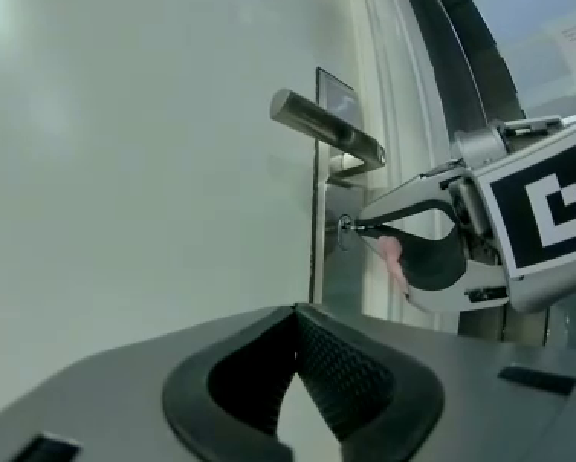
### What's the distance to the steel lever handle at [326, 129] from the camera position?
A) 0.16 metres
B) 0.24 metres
A)

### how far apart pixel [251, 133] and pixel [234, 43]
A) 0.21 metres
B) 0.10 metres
B)

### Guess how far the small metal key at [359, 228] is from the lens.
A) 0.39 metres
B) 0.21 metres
B)

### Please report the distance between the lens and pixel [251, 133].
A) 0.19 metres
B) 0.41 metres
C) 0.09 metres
A)

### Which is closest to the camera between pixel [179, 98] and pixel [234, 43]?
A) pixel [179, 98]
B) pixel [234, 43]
A)

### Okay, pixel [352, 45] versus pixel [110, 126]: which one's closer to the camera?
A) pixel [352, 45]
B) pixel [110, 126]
B)

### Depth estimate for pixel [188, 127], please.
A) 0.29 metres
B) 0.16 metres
B)

